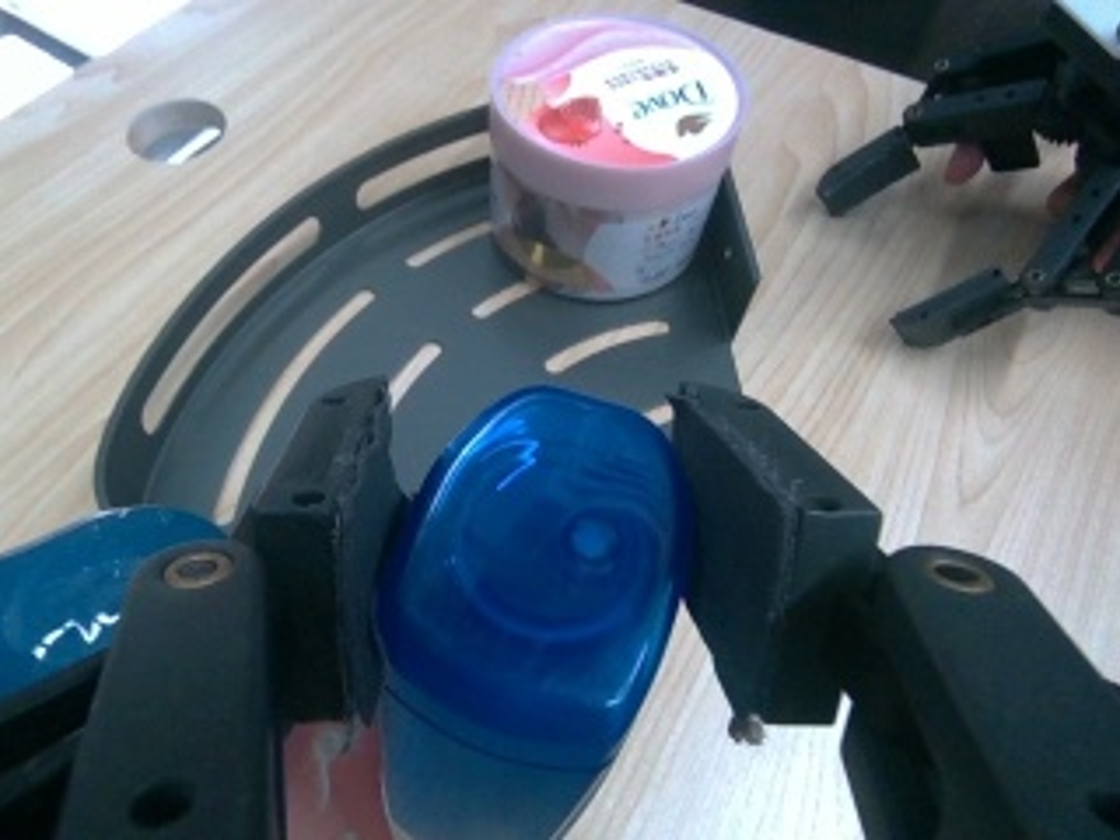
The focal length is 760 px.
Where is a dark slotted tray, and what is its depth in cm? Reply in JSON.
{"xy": [365, 288], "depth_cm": 32.4}
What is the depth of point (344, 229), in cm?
32.9
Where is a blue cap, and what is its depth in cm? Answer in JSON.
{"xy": [568, 610], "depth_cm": 8.6}
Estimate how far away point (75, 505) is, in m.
0.27
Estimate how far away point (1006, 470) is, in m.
0.28
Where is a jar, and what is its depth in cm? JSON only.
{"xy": [617, 96], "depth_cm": 28.0}
